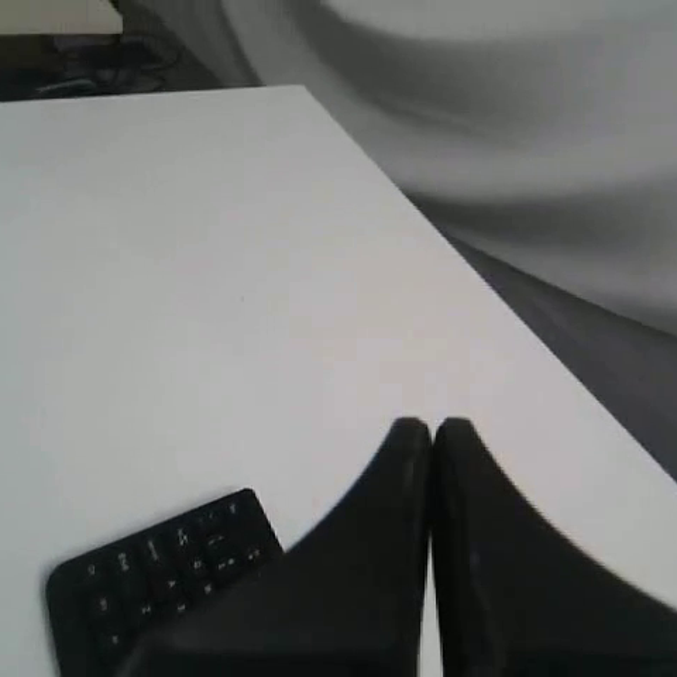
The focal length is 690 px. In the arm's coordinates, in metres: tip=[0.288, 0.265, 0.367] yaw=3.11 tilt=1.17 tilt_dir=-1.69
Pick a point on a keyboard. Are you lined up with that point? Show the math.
Keyboard: pixel (140, 581)
Where the gripper would land if lowered straight down: below the image
Gap right in the image: about -0.109 m
Gap up in the image: about 0.145 m
Image right, in the arm's axes = (cos(yaw), sin(yaw)) = (cos(3.11), sin(3.11)) = (-1.000, 0.032)
Image up, in the arm's axes = (-sin(yaw), cos(yaw)) = (-0.032, -1.000)
Move = gap right * image right + gap up * image up = -0.109 * (-1.000, 0.032) + 0.145 * (-0.032, -1.000) = (0.104, -0.148) m
New position = tip + move = (0.288, 0.265) + (0.104, -0.148) = (0.392, 0.117) m
Distance to move = sqrt(0.104^2 + (-0.148)^2) = 0.181 m
Lined up (within 0.02 m)? 0.181 >= 0.02, so no
